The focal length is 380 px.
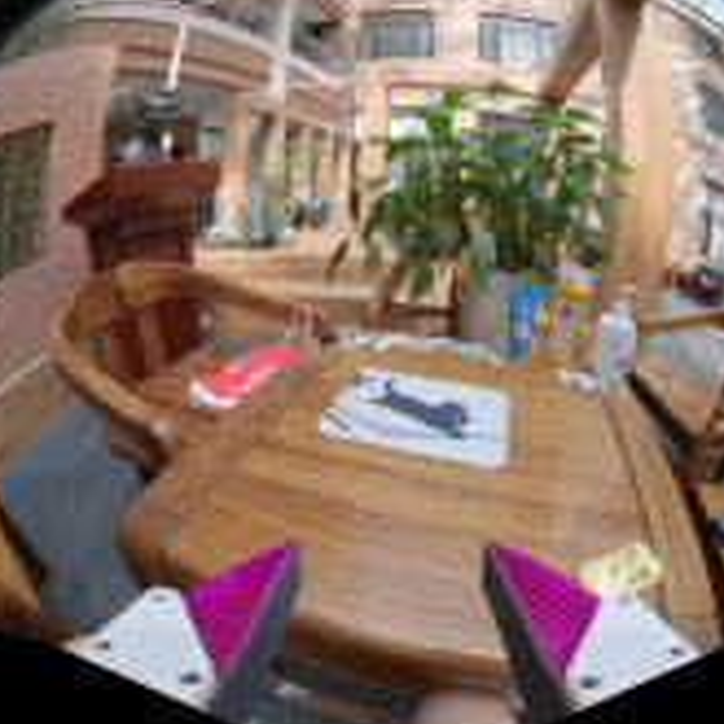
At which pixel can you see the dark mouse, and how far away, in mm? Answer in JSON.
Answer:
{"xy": [445, 410], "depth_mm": 570}

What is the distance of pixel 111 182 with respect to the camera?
1055mm

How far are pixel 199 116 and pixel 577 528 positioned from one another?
8.044 m

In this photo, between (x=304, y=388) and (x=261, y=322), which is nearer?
(x=304, y=388)

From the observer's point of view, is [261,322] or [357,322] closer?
[357,322]

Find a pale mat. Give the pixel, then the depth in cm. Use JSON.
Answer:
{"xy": [414, 423], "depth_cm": 53.4}

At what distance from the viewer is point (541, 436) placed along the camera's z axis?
50.3cm

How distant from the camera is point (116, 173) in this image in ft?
3.436

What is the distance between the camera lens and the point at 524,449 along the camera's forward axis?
47.7cm

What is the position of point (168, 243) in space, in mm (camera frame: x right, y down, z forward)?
(-889, -565, 1546)

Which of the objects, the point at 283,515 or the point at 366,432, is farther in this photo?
the point at 366,432

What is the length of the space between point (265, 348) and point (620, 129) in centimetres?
180.1

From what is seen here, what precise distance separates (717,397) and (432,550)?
1.418 metres

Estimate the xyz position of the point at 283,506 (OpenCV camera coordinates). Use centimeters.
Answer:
(-8.7, 15.3, 38.8)

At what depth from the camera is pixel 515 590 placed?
0.105m

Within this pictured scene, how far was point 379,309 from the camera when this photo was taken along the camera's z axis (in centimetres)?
116.4

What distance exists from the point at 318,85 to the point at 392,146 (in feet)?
20.925

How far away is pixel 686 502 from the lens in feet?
1.982

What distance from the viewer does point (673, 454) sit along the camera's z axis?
129.9 cm
